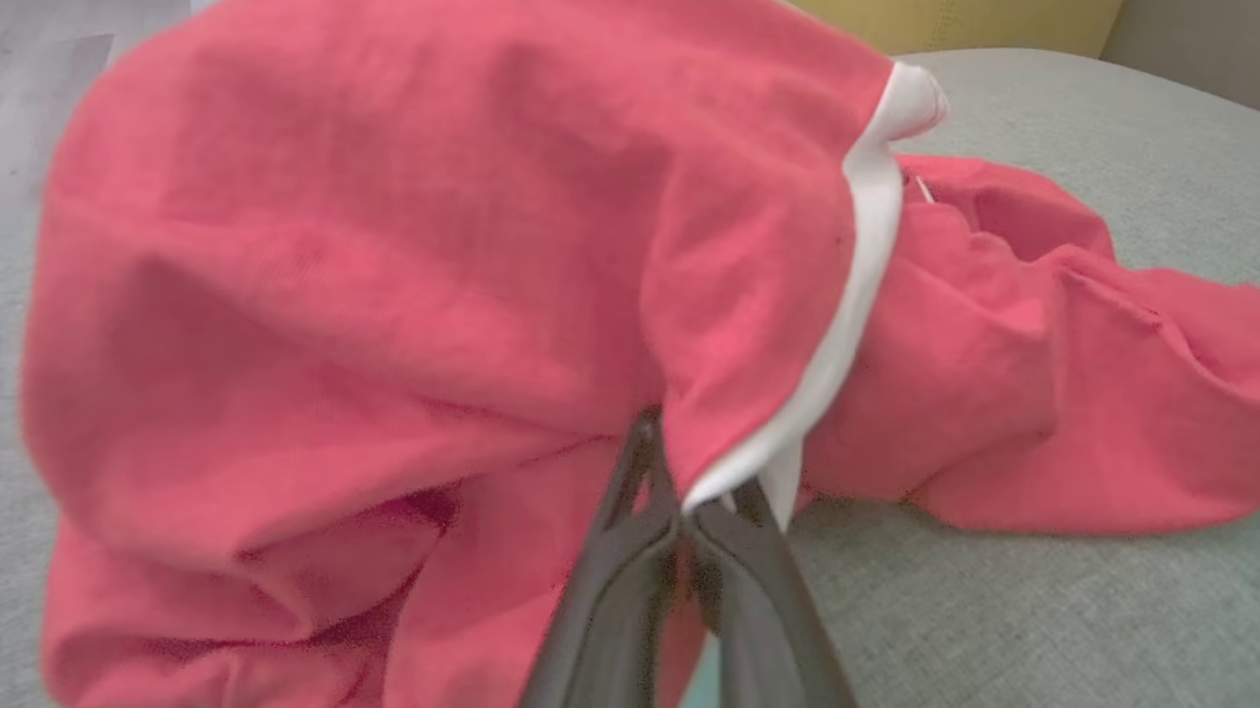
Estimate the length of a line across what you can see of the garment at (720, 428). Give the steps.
Physical span: about 19.6 cm
Opposite edges: (40, 238), (1098, 534)
Span in pixels = sqrt((1098 - 40)^2 + (534 - 238)^2) = 1099 px
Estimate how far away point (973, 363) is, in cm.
12.2
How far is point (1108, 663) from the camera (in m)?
0.13
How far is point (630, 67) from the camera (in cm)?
8.7
